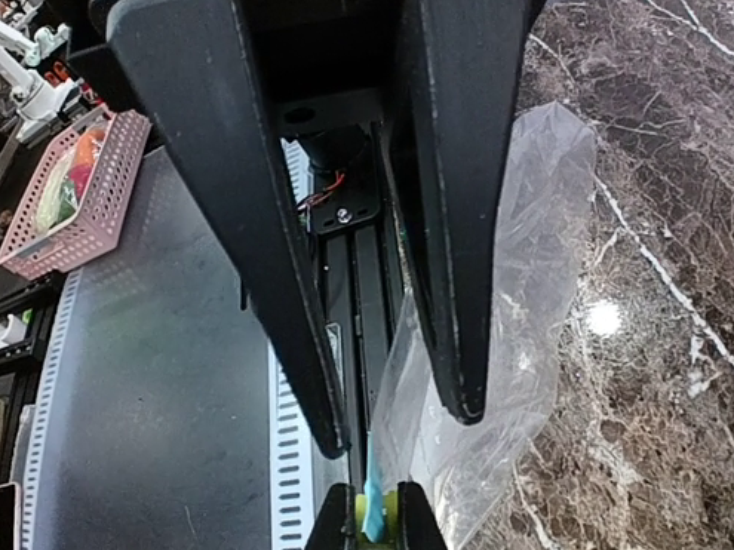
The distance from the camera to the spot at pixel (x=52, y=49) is 906 millimeters.
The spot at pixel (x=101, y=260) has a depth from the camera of 637 millimeters.
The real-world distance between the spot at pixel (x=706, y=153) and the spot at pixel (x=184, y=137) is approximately 439 millimeters.
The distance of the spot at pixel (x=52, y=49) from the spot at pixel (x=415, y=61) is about 1187 millimeters.
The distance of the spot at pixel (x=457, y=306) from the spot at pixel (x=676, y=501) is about 286 millimeters.
